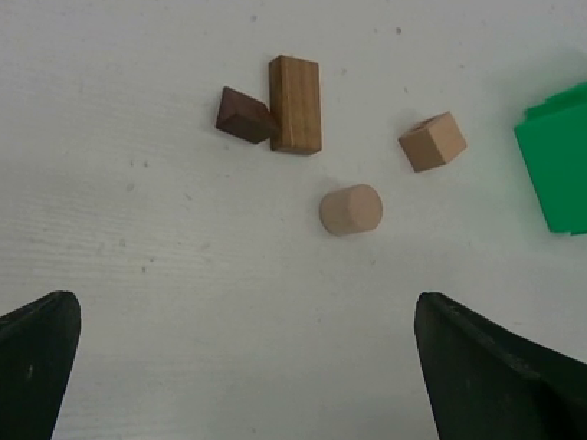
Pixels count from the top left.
The photo shows the tan rectangular block seen at (294, 76), relative to the tan cube seen at (433, 141), on the left.
For the tan rectangular block seen at (294, 76) versus the short cylinder in the camera frame, the vertical direction is up.
To get to the spot where the tan cube seen at (433, 141) is, the short cylinder seen at (351, 212) should go, by the camera's axes, 63 millimeters to the right, 51 millimeters up and 43 millimeters forward.
The short cylinder, when compared with the small dark block seen at (245, 118) in the photo, sits on the right.
Vertical direction of the small dark block seen at (245, 118) from the short cylinder in the frame: up
